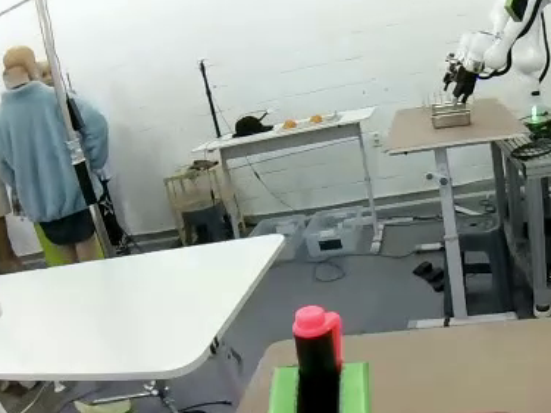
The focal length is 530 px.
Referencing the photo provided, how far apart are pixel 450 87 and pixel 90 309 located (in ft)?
7.056

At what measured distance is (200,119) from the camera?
14.182 ft

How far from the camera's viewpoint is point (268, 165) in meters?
4.322

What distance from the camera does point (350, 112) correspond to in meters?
3.886

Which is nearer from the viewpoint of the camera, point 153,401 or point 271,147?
point 153,401

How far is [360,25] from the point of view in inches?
150.86

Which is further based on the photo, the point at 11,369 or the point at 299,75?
the point at 299,75

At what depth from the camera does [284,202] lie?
439.3cm

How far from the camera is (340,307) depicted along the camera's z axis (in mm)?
2922

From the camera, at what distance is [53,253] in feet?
8.688

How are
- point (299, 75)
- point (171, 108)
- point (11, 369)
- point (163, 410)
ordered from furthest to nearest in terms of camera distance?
point (171, 108) > point (299, 75) > point (163, 410) > point (11, 369)

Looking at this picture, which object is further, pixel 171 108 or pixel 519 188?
pixel 171 108

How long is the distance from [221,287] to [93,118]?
1.535 meters

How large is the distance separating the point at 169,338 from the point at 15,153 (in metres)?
1.956

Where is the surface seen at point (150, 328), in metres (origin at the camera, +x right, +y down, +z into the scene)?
(-0.236, 0.224, 0.962)

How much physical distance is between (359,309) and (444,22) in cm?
225.6

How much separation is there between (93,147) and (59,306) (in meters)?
1.284

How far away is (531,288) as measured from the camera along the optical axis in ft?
7.637

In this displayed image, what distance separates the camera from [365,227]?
3.912 metres

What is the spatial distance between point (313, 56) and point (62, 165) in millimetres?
2223

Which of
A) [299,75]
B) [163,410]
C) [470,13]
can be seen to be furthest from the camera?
[299,75]

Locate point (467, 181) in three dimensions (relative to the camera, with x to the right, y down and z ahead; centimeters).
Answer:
(156.5, -22.3, 416.6)

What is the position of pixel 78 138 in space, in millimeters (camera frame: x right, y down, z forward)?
(-704, -250, 1817)
